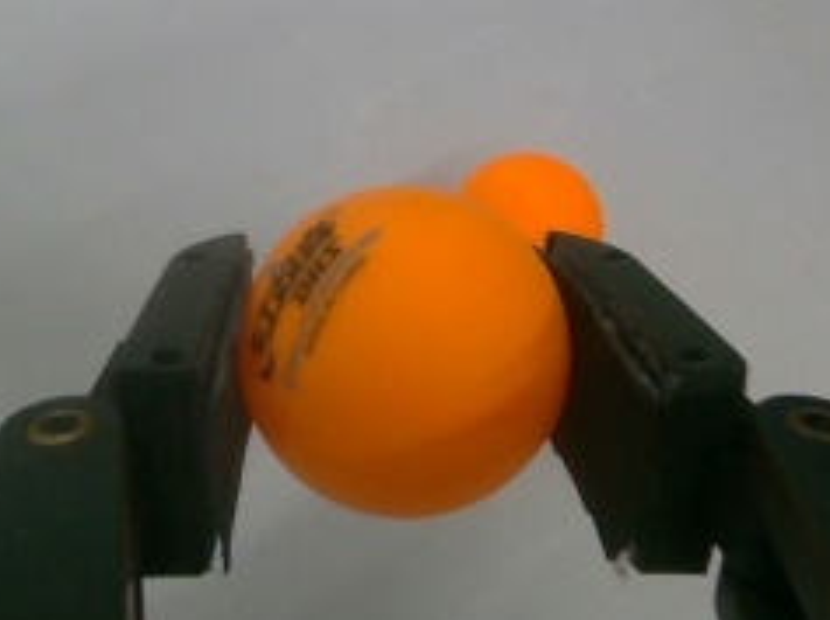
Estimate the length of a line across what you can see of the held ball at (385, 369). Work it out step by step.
Real size: about 3.7 cm
Opposite edges: (288, 467), (521, 234)
Size in the image = sqrt((521 - 288)^2 + (467 - 234)^2) = 330 px
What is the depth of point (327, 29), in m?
0.248
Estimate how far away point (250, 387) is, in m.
0.087
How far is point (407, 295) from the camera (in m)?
0.076
